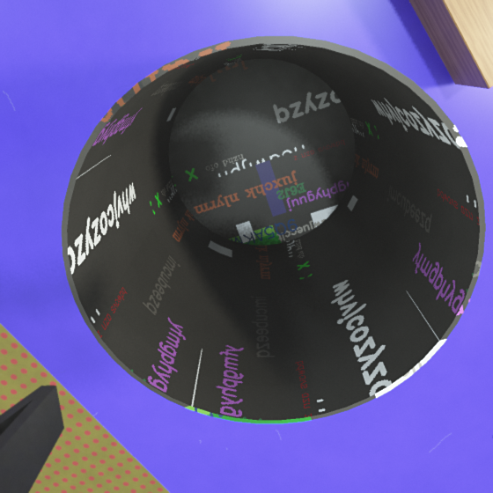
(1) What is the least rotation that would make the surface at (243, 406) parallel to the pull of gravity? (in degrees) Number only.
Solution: 0
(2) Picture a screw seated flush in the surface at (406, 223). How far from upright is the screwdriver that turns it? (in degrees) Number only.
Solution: 89
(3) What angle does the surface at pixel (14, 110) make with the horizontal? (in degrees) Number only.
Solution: 0
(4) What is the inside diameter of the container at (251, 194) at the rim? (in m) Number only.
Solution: 0.120
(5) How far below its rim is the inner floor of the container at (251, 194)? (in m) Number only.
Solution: 0.145
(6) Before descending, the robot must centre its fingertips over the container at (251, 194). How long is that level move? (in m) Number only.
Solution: 0.003
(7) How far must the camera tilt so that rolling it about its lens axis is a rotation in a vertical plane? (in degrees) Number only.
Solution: 67
